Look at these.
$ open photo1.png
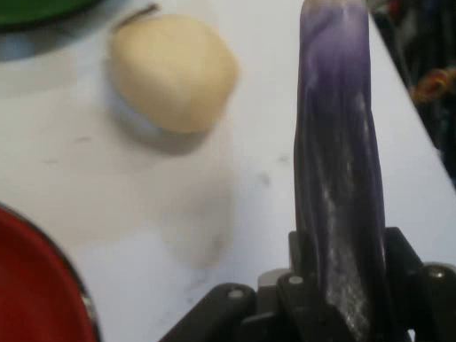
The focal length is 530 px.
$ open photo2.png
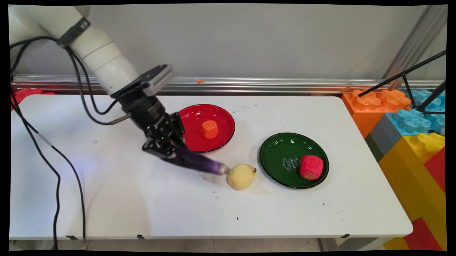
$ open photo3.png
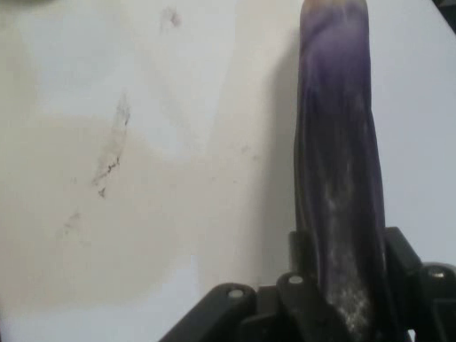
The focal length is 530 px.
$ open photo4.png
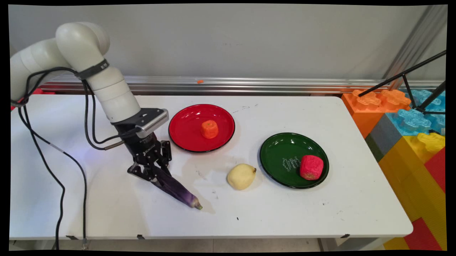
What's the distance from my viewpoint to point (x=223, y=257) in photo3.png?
Around 257 mm.
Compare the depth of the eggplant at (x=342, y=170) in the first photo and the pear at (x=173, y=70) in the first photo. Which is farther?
The pear.
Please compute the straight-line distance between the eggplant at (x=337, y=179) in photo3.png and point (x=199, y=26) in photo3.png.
Around 137 mm.
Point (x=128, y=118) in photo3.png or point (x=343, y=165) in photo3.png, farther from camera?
Point (x=128, y=118) in photo3.png.
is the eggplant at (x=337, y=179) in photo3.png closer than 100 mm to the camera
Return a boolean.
False
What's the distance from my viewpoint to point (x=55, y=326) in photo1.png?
Around 330 mm.
